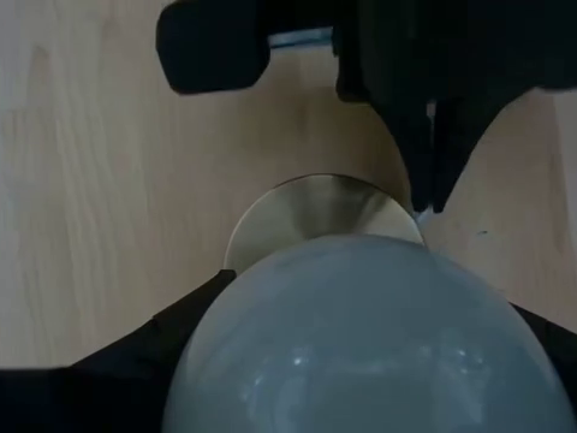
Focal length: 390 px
camera to the surface at x=73, y=117 distance pls
Give it in centimetres. Reply in plain English.

The distance from the camera to the surface at x=73, y=117 is 20.2 cm.

How far is the surface at x=46, y=325 from me, looking through this camera? Give it in centimetres. Reply in plain English.

The camera is separated from the surface at x=46, y=325 by 19.5 cm.

Depth to the surface at x=51, y=70, please. Give it in centimetres. Reply in plain English.

The depth of the surface at x=51, y=70 is 20.3 cm.

How far away from the viewer does the surface at x=149, y=300 sit? Give it in centimetres. Reply in plain English.

The distance between the camera and the surface at x=149, y=300 comes out to 19.5 cm.

Are the camera and the surface at x=302, y=79 less than 10 cm apart? Answer yes or no.

no

